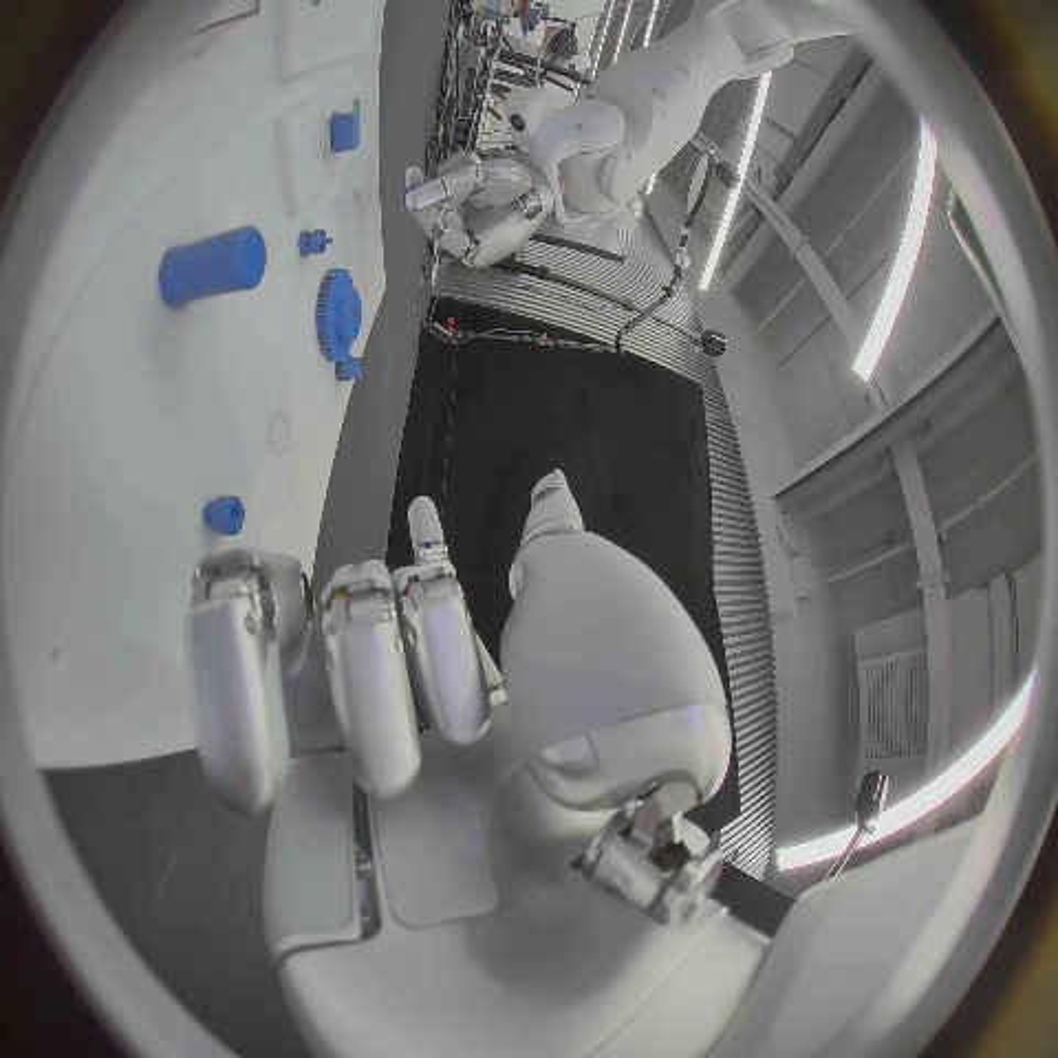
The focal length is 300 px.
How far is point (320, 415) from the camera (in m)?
0.20
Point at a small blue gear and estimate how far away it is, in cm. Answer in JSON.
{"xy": [340, 307], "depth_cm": 17.9}
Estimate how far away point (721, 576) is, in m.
1.05
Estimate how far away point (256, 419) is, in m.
0.12
